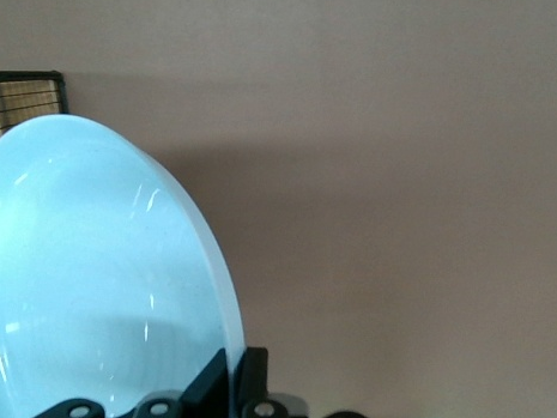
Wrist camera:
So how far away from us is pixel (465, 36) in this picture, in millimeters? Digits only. 546
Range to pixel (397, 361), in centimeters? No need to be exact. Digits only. 67
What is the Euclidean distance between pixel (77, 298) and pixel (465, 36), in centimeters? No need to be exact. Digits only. 53
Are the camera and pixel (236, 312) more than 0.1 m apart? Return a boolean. True
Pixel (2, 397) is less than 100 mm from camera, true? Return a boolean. False
